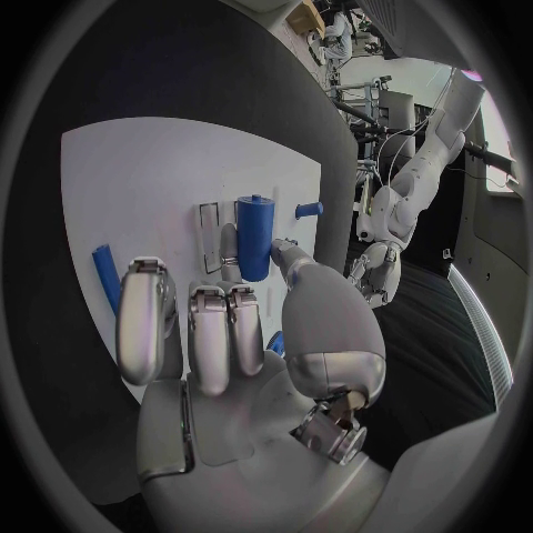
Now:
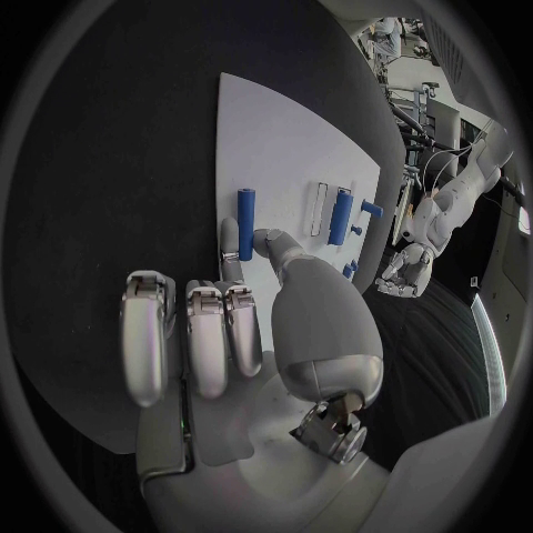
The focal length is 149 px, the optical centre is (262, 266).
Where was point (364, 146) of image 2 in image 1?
[290, 142]
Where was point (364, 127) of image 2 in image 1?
[287, 120]
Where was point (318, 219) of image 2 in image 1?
[214, 249]
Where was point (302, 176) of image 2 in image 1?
[179, 203]
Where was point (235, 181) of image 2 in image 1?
[92, 240]
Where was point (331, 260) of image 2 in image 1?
[262, 287]
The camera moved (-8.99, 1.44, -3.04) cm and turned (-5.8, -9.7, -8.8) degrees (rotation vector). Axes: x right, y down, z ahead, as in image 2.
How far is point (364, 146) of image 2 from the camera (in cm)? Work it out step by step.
Same point in image 1: (290, 142)
Lens distortion: too large to triangulate
Depth by eye: about 21.0 cm
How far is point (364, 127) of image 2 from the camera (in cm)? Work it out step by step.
Same point in image 1: (287, 120)
Lens distortion: too large to triangulate
Depth by eye: about 19.2 cm
